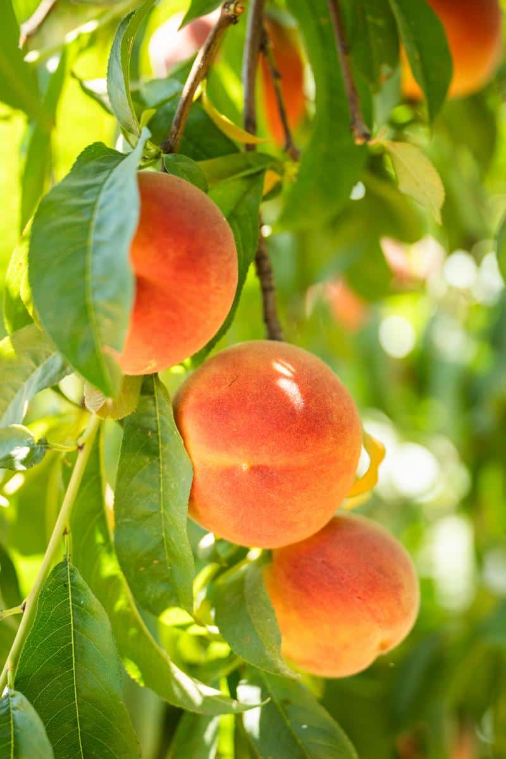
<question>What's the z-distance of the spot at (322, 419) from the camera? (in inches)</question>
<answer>19.1 inches.</answer>
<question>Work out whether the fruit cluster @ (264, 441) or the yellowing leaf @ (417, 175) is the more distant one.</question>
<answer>The yellowing leaf.</answer>
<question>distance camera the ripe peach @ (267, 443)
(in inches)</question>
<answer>18.6 inches.</answer>
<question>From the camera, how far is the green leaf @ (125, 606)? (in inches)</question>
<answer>20.8 inches.</answer>
